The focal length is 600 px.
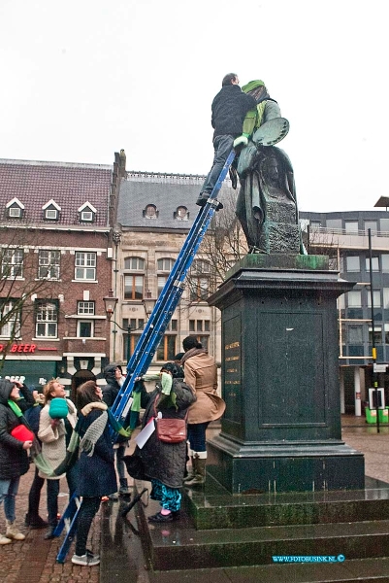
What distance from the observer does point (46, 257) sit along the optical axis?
34.5m

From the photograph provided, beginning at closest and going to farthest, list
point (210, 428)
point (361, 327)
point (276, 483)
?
1. point (276, 483)
2. point (210, 428)
3. point (361, 327)

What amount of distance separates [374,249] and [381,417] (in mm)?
16087

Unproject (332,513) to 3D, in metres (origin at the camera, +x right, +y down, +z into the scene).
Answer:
(1.41, 2.27, 6.12)

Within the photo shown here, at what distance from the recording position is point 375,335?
44.3 meters

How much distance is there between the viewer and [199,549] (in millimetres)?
5414

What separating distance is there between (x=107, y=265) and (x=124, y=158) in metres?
8.60

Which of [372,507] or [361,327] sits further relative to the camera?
[361,327]

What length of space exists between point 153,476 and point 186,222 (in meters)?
33.3

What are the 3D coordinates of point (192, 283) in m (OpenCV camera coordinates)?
(-0.09, -0.40, 29.11)

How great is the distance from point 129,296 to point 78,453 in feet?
102

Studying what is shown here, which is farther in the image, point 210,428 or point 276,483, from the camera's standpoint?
point 210,428

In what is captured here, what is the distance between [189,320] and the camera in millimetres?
37344

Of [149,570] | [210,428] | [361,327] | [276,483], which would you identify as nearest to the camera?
[149,570]

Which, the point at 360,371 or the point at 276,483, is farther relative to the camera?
the point at 360,371

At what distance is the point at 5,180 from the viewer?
129 feet

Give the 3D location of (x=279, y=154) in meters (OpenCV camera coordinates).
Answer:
(1.18, -1.88, 8.23)

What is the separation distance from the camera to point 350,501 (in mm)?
6148

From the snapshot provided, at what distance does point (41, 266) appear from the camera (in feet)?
106

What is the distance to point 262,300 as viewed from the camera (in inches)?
288

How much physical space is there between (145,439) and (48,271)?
26.9 metres

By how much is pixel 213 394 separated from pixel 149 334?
5.59ft

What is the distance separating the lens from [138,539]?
6.50 metres
